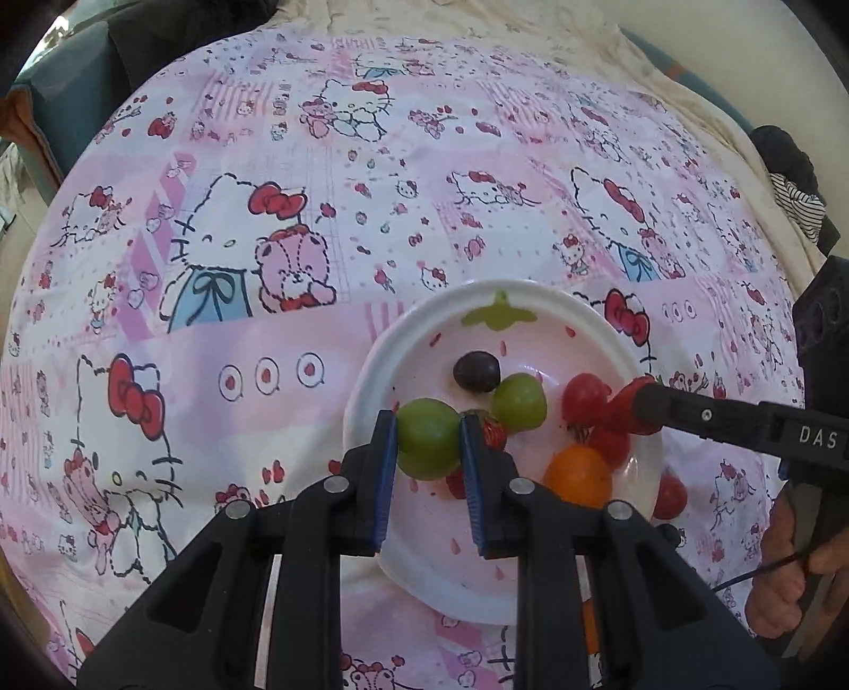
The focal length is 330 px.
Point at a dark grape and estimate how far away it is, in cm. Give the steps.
Position in the image: (476, 372)
Edges: (452, 374), (500, 371)
Apparent size = √((500 - 452)² + (374 - 371)²) = 48 px
Actual size ≈ 2.7 cm
Distance from the camera = focal length · actual size / apparent size = 330 · 2.7 / 48 = 18.6 cm
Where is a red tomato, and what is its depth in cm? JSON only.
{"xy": [670, 497], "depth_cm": 15.4}
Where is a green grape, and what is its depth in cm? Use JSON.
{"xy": [427, 446], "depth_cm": 11.4}
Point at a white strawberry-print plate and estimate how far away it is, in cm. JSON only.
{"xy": [372, 372], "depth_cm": 15.5}
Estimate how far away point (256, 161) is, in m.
0.205
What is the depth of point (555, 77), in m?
0.434
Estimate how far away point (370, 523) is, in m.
0.068
